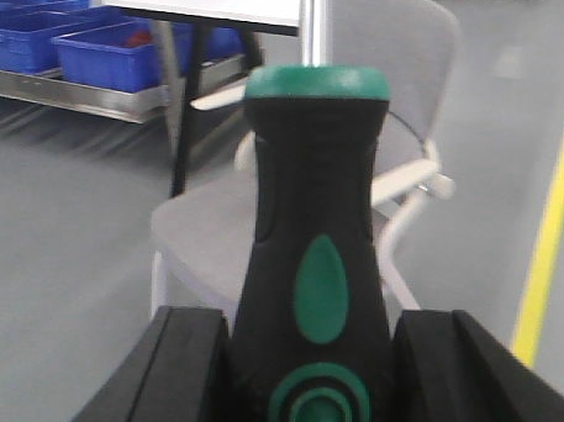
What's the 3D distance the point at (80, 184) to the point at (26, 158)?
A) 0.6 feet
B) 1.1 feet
B
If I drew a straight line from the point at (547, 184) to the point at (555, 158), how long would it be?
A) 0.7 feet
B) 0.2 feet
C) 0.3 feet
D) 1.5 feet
A
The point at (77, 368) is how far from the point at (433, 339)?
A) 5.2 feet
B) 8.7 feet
A
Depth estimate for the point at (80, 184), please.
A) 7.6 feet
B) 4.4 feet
A
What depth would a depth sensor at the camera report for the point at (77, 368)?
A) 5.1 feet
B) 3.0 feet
A
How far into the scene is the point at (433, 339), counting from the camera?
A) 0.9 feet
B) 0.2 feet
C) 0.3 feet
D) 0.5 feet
C
